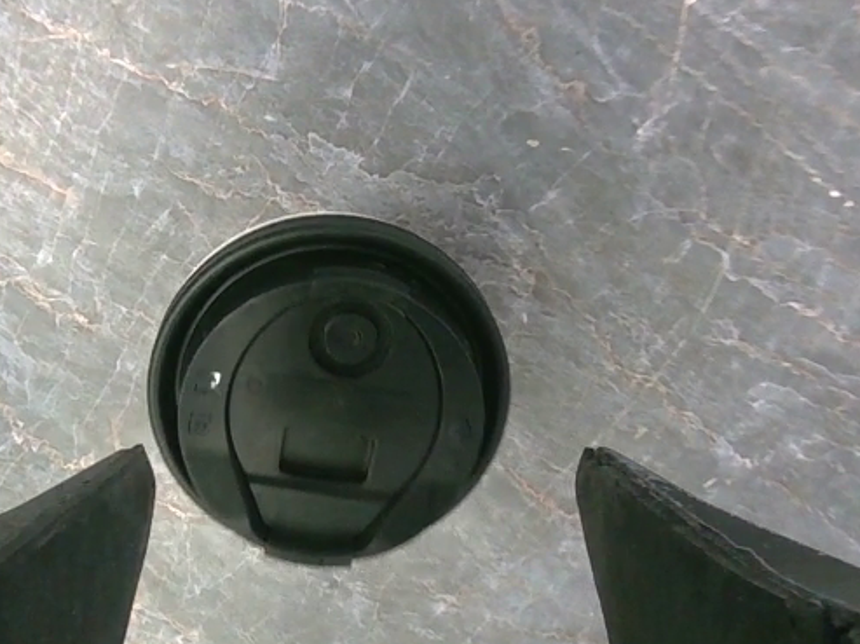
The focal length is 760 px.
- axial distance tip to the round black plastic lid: 0.029 meters
